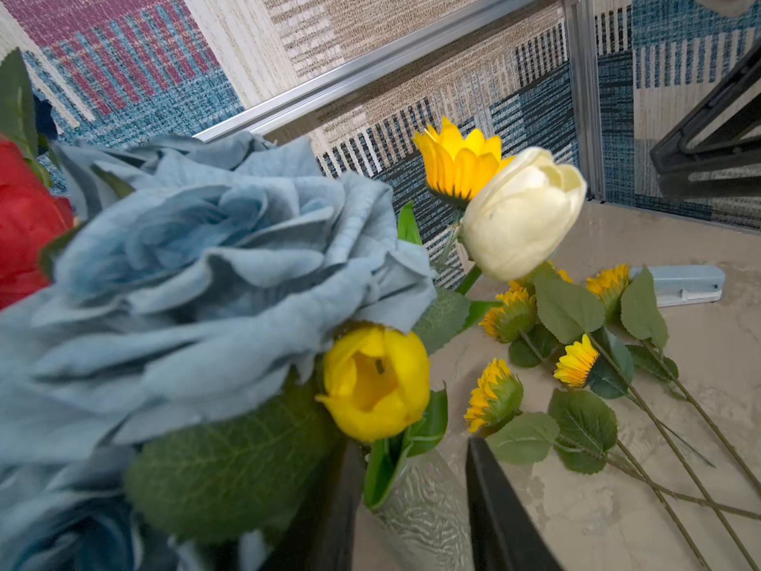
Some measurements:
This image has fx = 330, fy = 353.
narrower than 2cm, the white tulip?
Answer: No.
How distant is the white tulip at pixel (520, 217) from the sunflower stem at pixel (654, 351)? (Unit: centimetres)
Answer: 38.2
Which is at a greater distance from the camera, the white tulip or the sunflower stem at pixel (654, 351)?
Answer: sunflower stem
